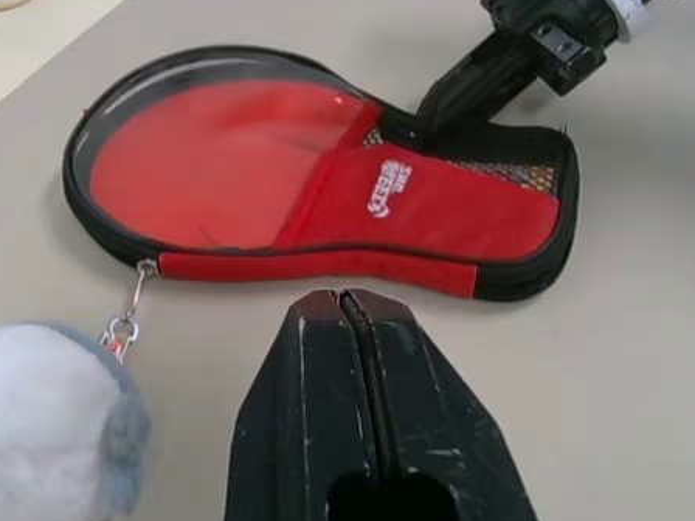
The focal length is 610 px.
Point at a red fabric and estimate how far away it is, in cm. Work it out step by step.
Pixel: (452, 278)
Opposite edges: (160, 257), (474, 277)
Apparent span = √((474 − 160)² + (277 − 257)²) = 315 px
Actual span ≈ 14.3 cm
Distance = focal length × actual span / apparent span = 610 × 14.3 / 315 = 27.7 cm
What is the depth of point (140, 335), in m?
0.274
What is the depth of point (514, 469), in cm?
6.2
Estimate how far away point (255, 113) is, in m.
0.364
